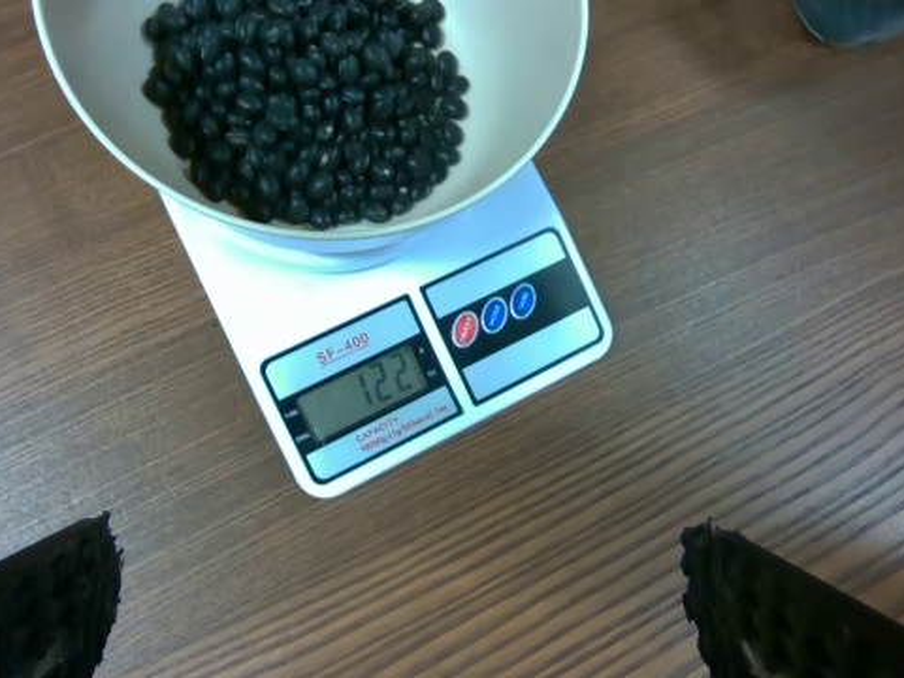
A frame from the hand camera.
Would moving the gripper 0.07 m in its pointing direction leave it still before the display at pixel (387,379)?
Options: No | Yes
Yes
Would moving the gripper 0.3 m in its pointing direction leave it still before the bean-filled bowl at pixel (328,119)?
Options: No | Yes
No
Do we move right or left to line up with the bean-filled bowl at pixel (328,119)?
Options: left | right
left
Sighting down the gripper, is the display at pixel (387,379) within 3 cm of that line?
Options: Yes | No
No
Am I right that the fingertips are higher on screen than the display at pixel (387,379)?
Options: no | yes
no
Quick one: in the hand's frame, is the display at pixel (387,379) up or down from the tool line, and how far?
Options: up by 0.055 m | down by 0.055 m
down by 0.055 m
